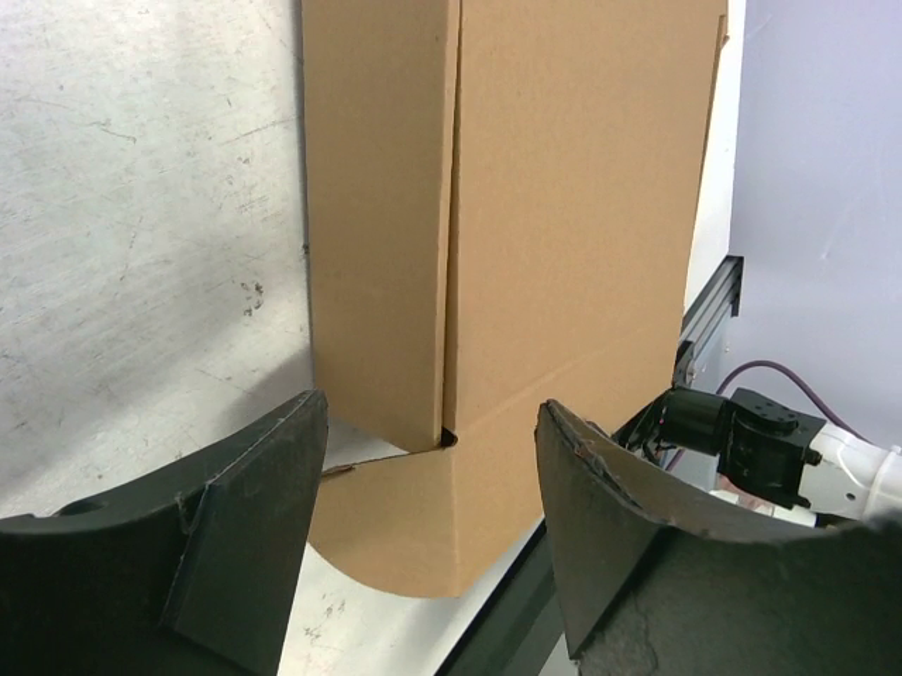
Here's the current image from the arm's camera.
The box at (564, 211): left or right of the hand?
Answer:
right
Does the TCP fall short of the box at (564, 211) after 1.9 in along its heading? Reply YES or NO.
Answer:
YES
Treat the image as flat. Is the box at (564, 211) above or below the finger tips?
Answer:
above
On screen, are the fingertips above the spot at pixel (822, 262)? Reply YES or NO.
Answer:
NO
